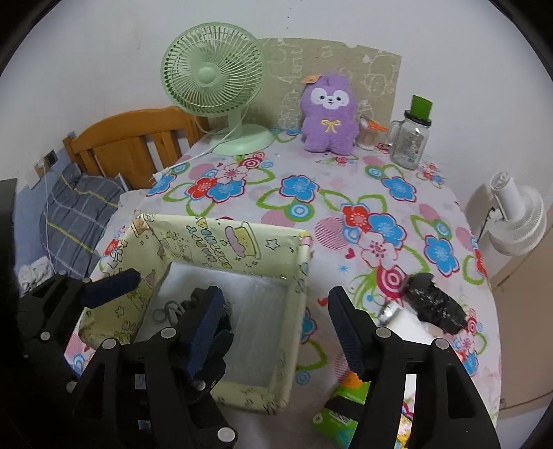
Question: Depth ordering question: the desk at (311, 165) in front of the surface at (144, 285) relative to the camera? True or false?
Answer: False

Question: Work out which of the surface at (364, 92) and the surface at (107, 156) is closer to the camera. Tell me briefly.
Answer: I'd say the surface at (364, 92).

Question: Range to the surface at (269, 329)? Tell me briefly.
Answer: Roughly 8.5 inches from the viewpoint.

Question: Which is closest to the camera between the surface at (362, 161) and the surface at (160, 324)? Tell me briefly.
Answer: Should be the surface at (160, 324).

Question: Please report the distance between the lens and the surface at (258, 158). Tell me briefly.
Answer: 18.4 inches or so.

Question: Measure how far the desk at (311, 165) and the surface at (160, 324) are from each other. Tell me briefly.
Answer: Around 15.9 inches.

